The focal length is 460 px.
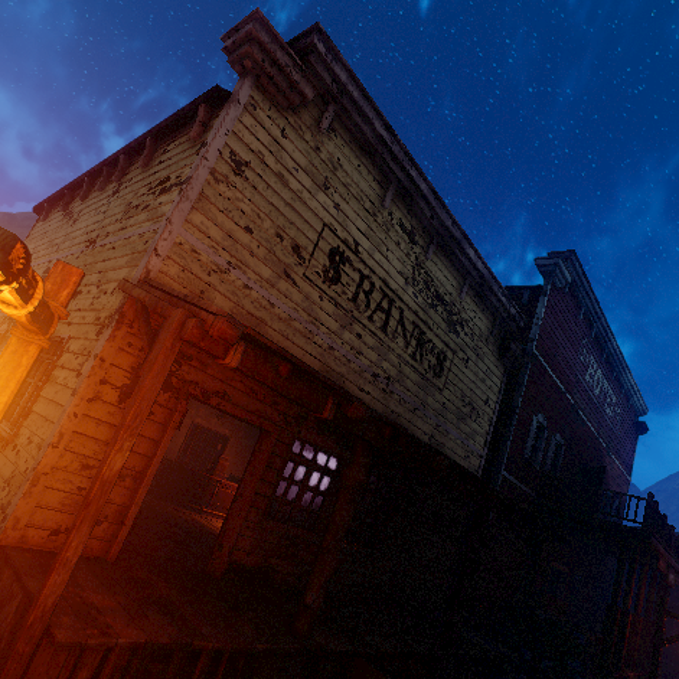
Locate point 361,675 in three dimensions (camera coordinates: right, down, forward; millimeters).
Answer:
(270, 4188, 5607)

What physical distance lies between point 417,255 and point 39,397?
7.23m

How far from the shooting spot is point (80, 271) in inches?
114

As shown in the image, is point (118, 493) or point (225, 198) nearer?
point (118, 493)

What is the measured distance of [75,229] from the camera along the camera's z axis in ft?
30.3

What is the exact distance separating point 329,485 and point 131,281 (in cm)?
487

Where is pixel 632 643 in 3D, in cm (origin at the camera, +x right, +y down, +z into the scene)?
(958, 997, 1510)

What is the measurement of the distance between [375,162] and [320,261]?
7.65ft

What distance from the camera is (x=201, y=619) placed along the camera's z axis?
471 centimetres

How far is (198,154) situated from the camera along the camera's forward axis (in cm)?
637

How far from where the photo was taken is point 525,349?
1476 cm

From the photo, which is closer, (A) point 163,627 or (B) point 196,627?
(A) point 163,627

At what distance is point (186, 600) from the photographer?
16.7 feet

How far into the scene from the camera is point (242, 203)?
261 inches

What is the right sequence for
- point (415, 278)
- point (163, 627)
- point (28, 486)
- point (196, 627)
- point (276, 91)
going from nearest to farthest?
point (163, 627) → point (196, 627) → point (28, 486) → point (276, 91) → point (415, 278)

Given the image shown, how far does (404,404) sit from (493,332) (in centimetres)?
409

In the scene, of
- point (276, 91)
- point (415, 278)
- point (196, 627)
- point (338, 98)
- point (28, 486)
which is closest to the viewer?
point (196, 627)

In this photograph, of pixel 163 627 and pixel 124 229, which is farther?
pixel 124 229

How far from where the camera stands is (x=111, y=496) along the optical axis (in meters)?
5.40

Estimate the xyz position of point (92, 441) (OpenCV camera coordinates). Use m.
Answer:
(-2.87, 1.19, 5.23)

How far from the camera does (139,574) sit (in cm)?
527

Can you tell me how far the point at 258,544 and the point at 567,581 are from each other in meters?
16.3

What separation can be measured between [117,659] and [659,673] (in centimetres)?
2315
